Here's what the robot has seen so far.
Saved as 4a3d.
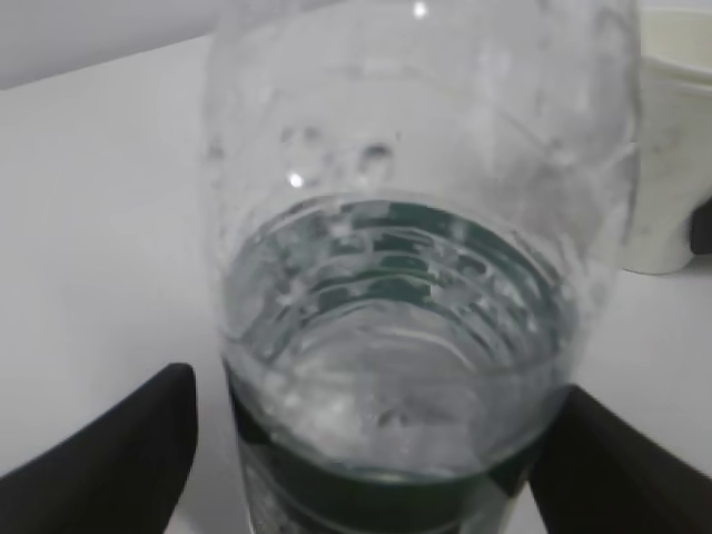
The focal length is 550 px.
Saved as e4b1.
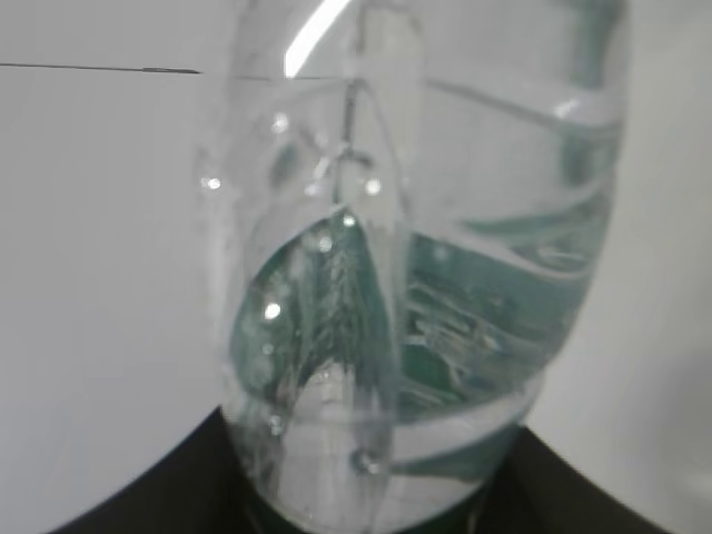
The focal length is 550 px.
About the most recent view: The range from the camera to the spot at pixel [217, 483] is 0.075 m.
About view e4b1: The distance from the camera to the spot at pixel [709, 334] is 0.185 m.
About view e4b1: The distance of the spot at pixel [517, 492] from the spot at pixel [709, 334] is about 0.145 m.
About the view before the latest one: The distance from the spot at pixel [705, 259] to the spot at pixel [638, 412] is 0.099 m.
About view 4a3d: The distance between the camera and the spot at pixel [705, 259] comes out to 0.237 m.
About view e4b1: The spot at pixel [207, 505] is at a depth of 0.070 m.
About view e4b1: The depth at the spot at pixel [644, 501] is 0.215 m.
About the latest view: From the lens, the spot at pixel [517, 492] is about 0.076 m away.
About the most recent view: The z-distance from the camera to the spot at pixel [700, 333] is 0.188 m.
